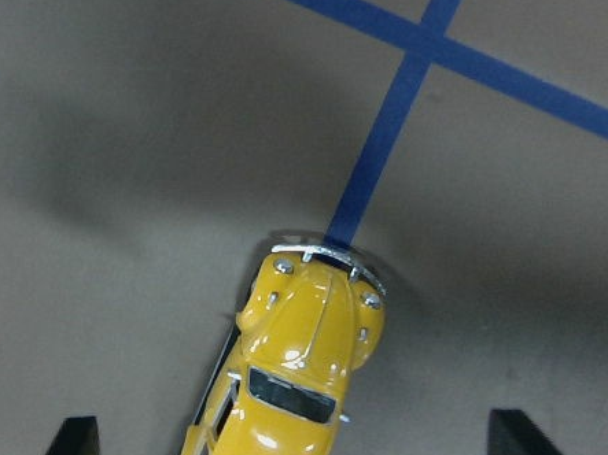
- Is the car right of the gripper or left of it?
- Right
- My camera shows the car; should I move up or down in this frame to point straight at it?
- Up
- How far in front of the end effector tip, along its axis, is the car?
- Roughly 4.3 cm
